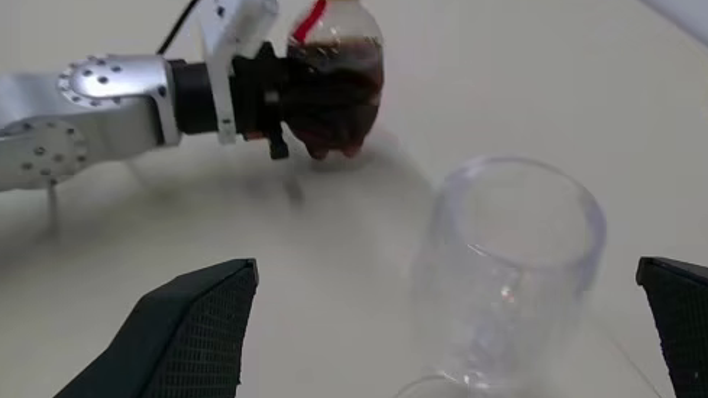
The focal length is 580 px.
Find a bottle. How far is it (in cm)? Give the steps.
Location: (335, 36)
Endpoints: (288, 56), (382, 56)
Apparent size = 382 − 288 = 94 px
Physical size ≈ 7.0 cm
Depth = focal length × physical size / apparent size = 580 × 7.0 / 94 = 43.2 cm
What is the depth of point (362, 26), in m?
0.41
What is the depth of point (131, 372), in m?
0.06
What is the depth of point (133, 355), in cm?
6.6
